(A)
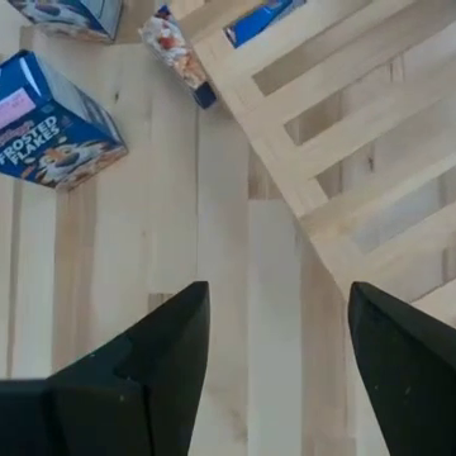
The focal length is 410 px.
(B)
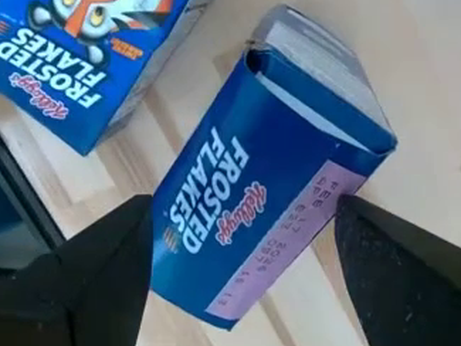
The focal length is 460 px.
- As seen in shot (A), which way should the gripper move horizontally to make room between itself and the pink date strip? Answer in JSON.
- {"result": "right"}
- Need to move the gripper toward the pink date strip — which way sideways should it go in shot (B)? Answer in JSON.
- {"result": "right"}
